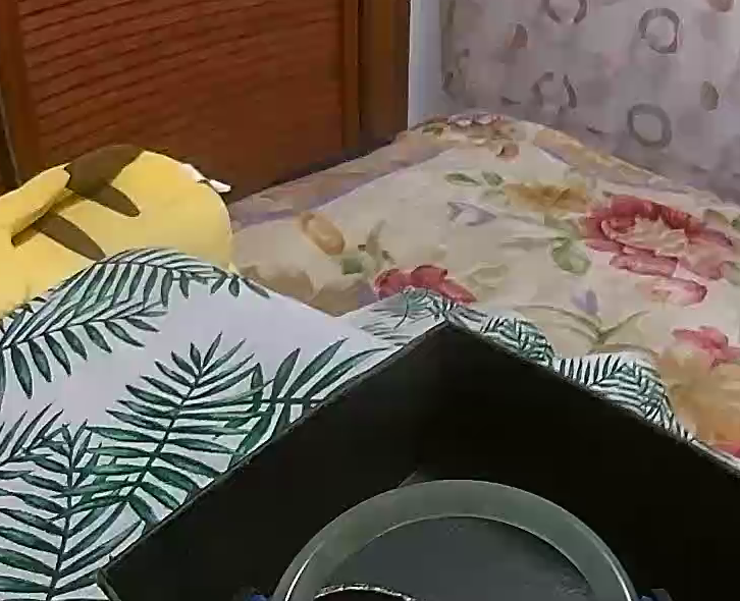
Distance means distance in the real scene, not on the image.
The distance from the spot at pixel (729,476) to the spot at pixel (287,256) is 74 cm.
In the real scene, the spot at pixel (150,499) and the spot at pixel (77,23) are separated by 80 cm, point to point.
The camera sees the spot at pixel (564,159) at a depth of 124 cm.
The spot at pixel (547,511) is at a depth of 11 cm.
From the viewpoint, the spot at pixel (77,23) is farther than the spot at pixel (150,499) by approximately 55 cm.
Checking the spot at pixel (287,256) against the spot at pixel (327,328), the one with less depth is the spot at pixel (327,328).
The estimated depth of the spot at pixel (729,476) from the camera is 14 cm.
